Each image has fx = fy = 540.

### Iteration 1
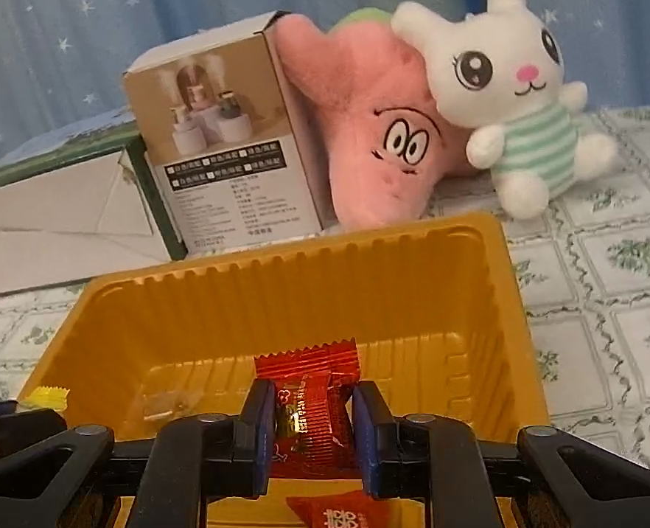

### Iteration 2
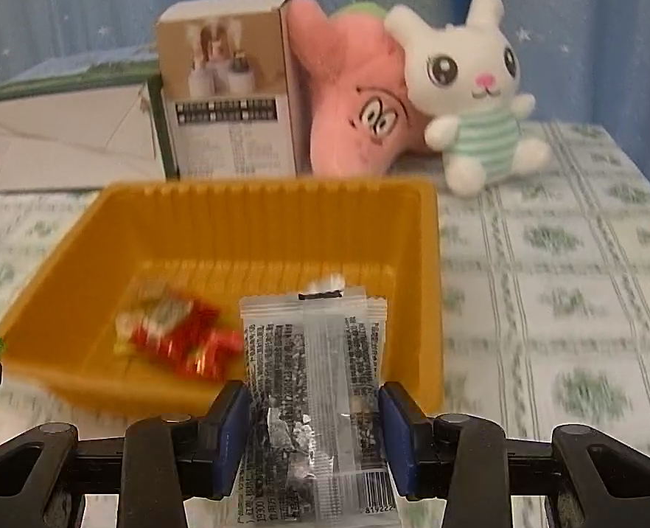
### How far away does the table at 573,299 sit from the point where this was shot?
around 38.2 cm

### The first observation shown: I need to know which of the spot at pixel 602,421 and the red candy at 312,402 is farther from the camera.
the spot at pixel 602,421

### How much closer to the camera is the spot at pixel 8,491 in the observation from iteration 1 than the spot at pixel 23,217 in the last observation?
48.5 cm

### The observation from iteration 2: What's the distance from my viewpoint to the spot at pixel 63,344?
around 35.3 cm

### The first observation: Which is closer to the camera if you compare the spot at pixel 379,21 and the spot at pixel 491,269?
the spot at pixel 491,269

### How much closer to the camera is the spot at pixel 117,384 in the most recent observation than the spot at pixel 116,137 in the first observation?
19.9 cm

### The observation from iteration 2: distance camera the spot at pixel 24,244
around 50.7 cm

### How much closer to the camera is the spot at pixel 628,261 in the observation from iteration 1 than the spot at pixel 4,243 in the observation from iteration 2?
18.1 cm

